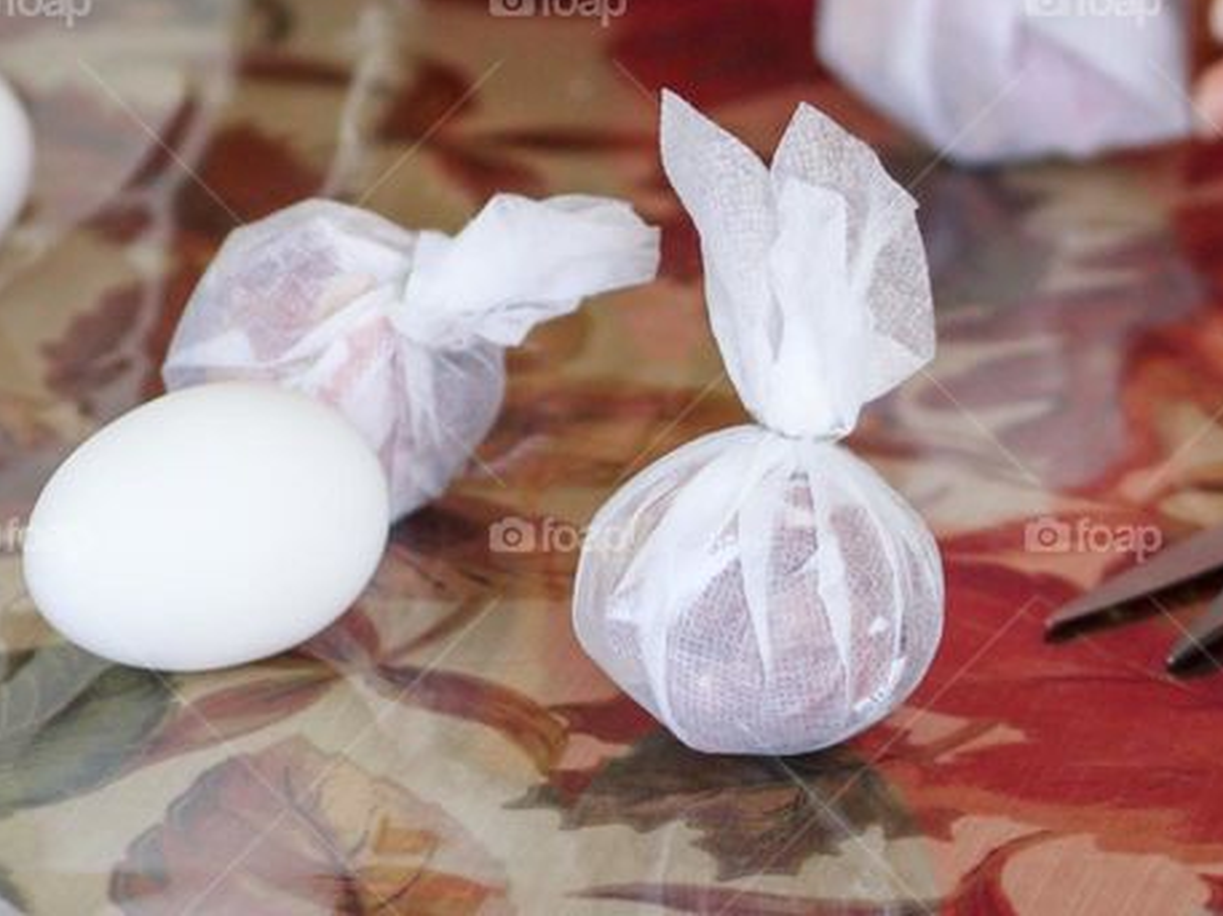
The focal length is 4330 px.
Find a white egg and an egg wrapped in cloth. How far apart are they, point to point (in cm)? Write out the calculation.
White egg: at (207, 528), depth ≈ 65.0 cm
Egg wrapped in cloth: at (774, 496), depth ≈ 64.4 cm
Offset in the image plane ≈ 8.5 cm
Depth offset = 65.0 - 64.4 = 0.6 cm
Straight-line distance = √(offset in the image plane² + depth offset²) = √(8.5² + 0.6²) = 8.5 cm
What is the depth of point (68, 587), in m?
0.652
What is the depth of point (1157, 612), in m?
0.688
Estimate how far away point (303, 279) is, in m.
0.698
